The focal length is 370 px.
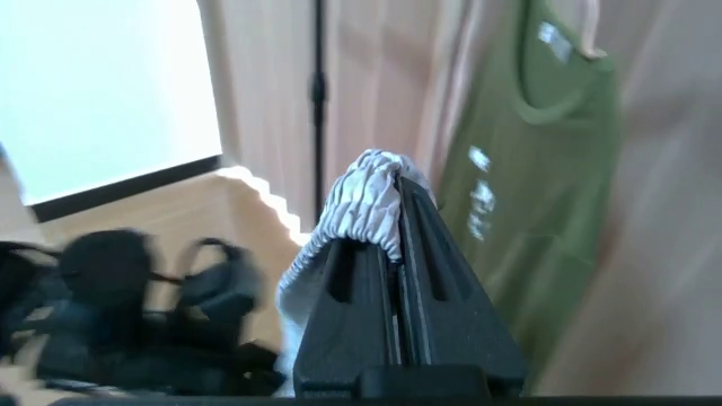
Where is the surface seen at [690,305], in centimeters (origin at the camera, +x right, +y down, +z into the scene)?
(51.9, 15.7, 56.8)

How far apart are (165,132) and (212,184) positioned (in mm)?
322

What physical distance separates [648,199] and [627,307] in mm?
208

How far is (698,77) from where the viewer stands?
1.521ft

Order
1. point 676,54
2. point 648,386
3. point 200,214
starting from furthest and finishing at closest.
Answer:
point 200,214 → point 648,386 → point 676,54

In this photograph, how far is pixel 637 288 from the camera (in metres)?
0.612

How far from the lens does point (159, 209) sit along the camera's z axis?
1.581 meters

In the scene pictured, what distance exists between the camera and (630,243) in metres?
0.595

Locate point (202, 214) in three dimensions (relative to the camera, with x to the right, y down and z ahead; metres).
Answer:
(-0.668, 0.042, 1.547)

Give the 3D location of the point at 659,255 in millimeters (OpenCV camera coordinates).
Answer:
(474, 80, 573)

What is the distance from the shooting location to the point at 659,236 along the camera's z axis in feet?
1.847

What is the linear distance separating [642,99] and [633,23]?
10.4 centimetres

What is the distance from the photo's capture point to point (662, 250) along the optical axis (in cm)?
56.7

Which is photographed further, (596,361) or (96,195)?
(96,195)

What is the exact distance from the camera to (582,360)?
0.737 meters

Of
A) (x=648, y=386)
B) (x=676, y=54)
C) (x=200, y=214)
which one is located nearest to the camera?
(x=676, y=54)

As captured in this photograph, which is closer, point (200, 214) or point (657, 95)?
point (657, 95)

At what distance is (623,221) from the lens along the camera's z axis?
0.590 meters

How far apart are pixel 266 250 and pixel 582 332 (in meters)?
1.027

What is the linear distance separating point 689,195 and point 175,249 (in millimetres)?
1473

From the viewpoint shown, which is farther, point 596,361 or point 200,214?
point 200,214

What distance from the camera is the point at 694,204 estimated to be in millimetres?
519

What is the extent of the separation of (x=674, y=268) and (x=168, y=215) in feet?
5.353
